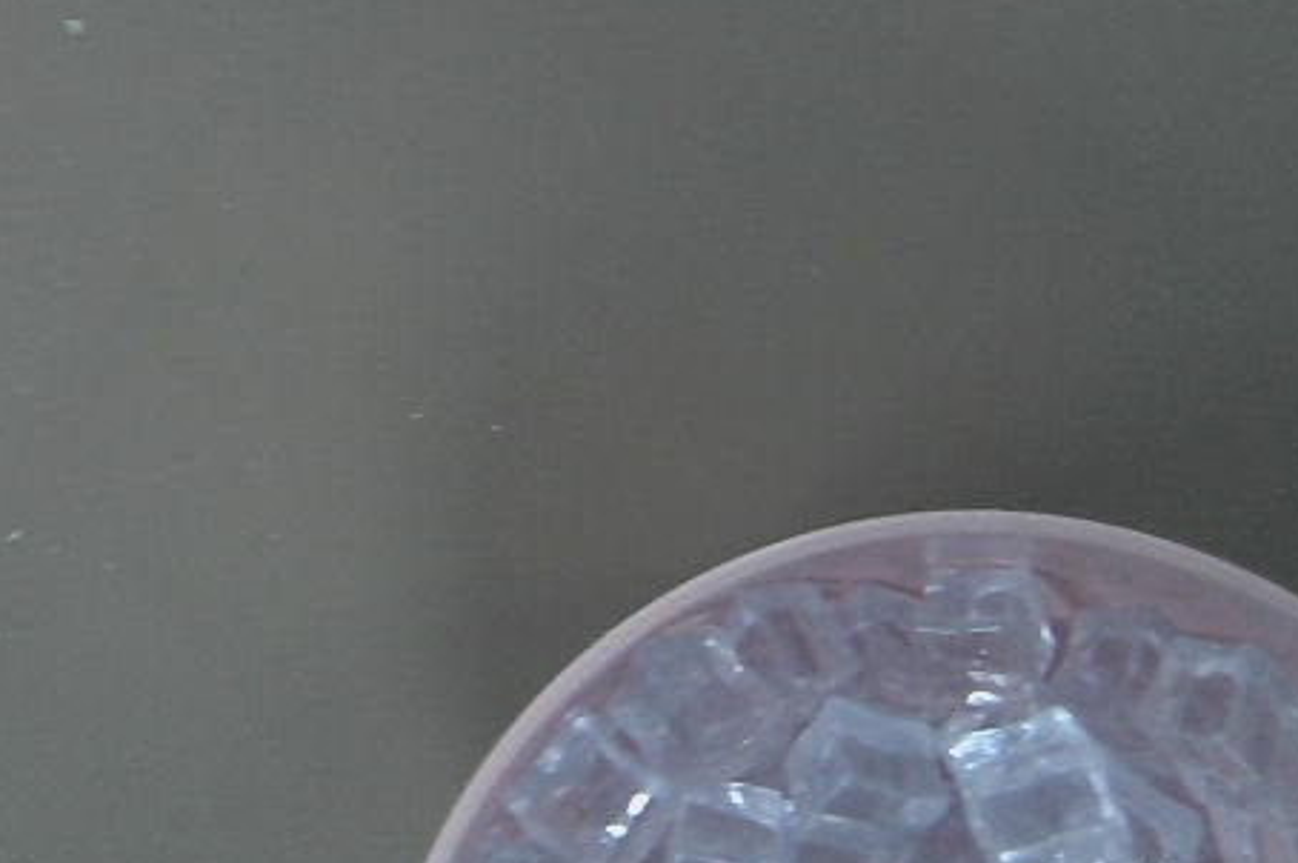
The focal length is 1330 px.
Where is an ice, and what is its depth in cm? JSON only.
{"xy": [864, 764], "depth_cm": 25.6}
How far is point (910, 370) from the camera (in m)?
0.31
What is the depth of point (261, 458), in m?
0.32
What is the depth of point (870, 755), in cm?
25.6
